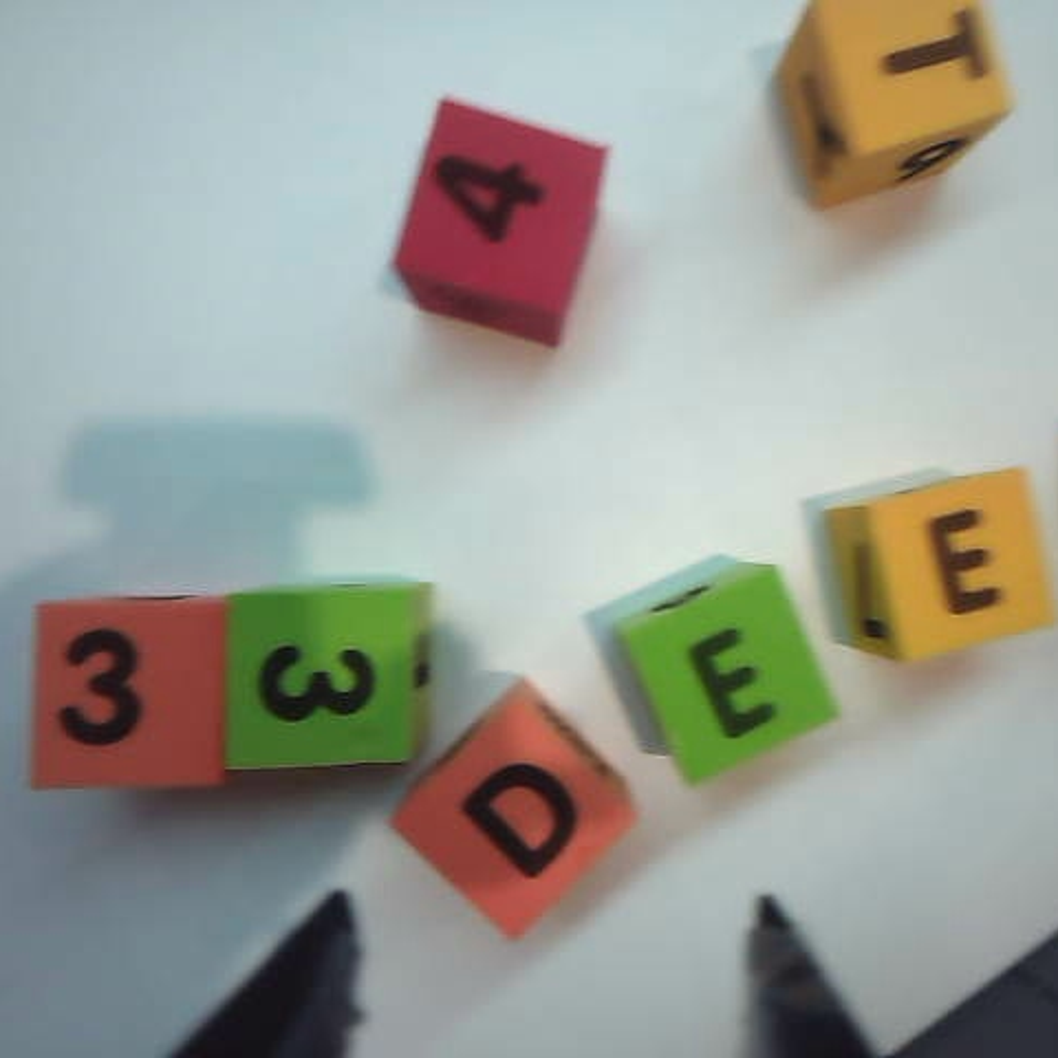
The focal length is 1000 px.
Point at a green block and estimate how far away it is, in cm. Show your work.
Location: (329, 662)
Opposite edges: (329, 587), (329, 763)
Span in pixels = 763 - 587 = 176 px
Physical span ~ 5.0 cm
Distance = focal length * physical span / span in pixels = 1000 * 5.0 / 176 = 28.4 cm
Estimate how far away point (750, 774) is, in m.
0.345
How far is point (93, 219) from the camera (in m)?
0.325
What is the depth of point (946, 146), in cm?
31.7
